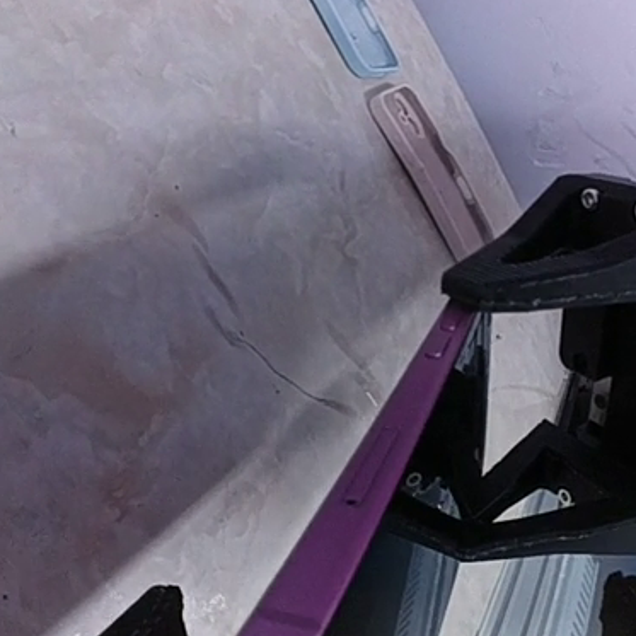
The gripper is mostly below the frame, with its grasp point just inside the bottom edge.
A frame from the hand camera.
how much do i slide the jaws over and up or down so they're lined up on the blue case located at (341, 5) Left by 3.2 centimeters, up by 11.6 centimeters.
Forward gap along the gripper's axis between gripper tips and the blue case located at (341, 5)? 39.8 centimeters.
